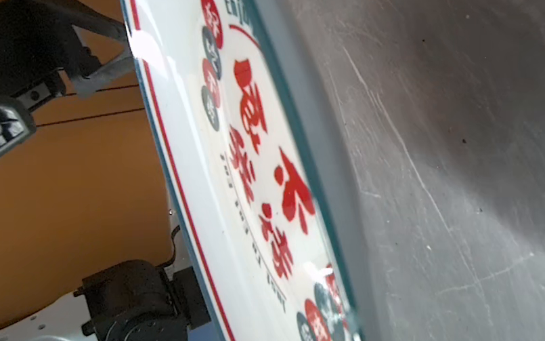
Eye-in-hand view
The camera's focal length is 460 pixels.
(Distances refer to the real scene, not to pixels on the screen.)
(1) Tell me how far it is between the point at <416, 133> and the point at <56, 246>. Tell me briefly.
Solution: Just about 71.2 centimeters.
(2) How far is the point at <110, 222> to the point at <517, 103>? Tell me briefly.
Solution: 75.5 centimeters or so.
(3) Which would the camera see as farther away: the point at <416, 133> or the point at <110, 222>? Answer in a sentence.
Solution: The point at <110, 222> is further away.
